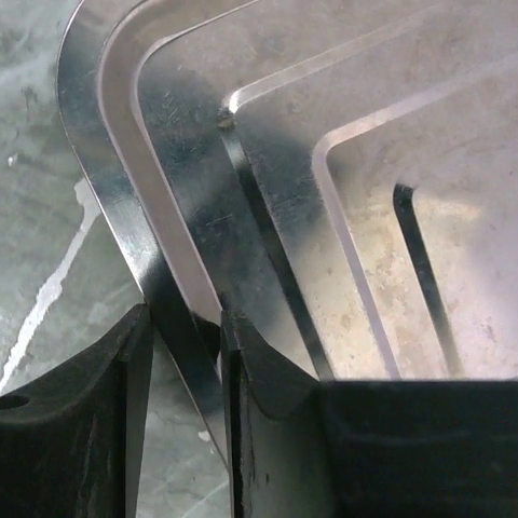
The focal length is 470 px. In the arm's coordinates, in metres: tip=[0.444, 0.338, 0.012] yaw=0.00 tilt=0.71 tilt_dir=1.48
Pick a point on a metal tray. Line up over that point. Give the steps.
Metal tray: pixel (367, 162)
Going straight down, the gripper lands at: (187, 314)
Error right in the image ≈ 0.057 m
Error up in the image ≈ 0.048 m
Image right, in the arm's axes = (cos(yaw), sin(yaw)) = (cos(0.00), sin(0.00)) = (1.000, 0.000)
Image up, in the arm's axes = (-sin(yaw), cos(yaw)) = (0.000, 1.000)
Move = error right × image right + error up × image up = 0.057 × (1.000, 0.000) + 0.048 × (0.000, 1.000) = (0.057, 0.048) m
New position = tip + move = (0.444, 0.338) + (0.057, 0.048) = (0.501, 0.386) m
Length of the move = √(0.057² + 0.048²) = 0.075 m
Lined up already (within 0.02 m)? 0.075 ≥ 0.02, so no
